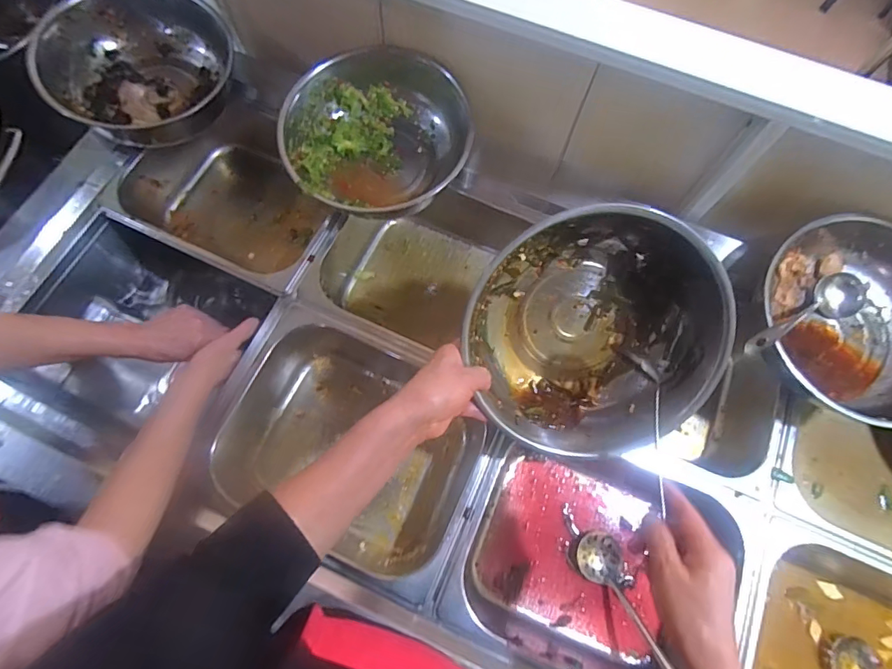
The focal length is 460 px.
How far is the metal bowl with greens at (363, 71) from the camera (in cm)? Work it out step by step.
Edges: (276, 131), (473, 131)
Physical span across the view ~ 27.8 cm
Span in the image = 473 - 276 = 197 px
Distance = focal length * physical span / span in the image = 460 * 27.8 / 197 = 64.9 cm
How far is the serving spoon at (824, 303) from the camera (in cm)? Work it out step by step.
Edges: (744, 346), (866, 298)
Physical span across the view ~ 16.5 cm
Span in the image = sqrt((866 - 744)**2 + (346 - 298)**2) = 131 px
Distance = focal length * physical span / span in the image = 460 * 16.5 / 131 = 57.9 cm
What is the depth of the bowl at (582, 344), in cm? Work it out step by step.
Edges: (461, 329), (735, 329)
Physical span across the view ~ 29.9 cm
Span in the image = 735 - 461 = 274 px
Distance = focal length * physical span / span in the image = 460 * 29.9 / 274 = 50.2 cm
